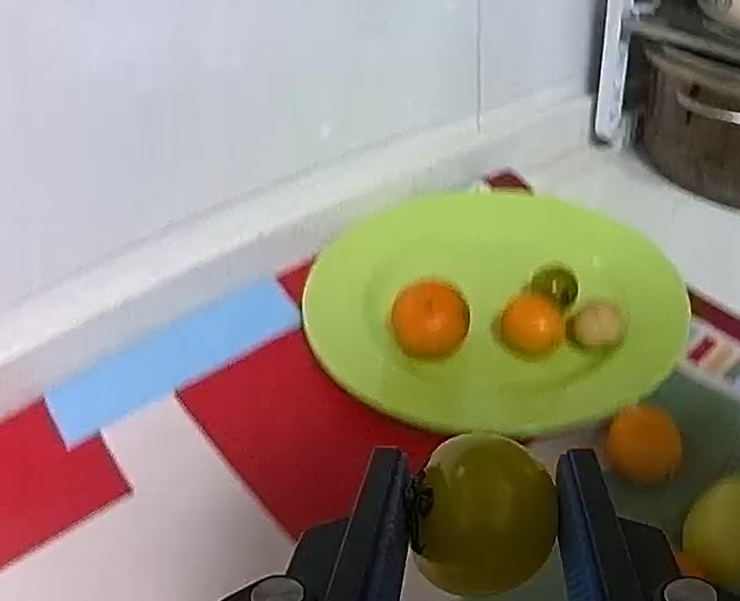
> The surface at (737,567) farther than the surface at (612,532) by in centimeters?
13 centimeters
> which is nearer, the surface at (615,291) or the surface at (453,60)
The surface at (615,291)
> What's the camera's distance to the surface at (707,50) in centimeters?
44 centimeters
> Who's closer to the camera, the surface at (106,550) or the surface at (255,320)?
The surface at (106,550)
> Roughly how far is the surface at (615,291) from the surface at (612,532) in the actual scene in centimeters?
32 centimeters
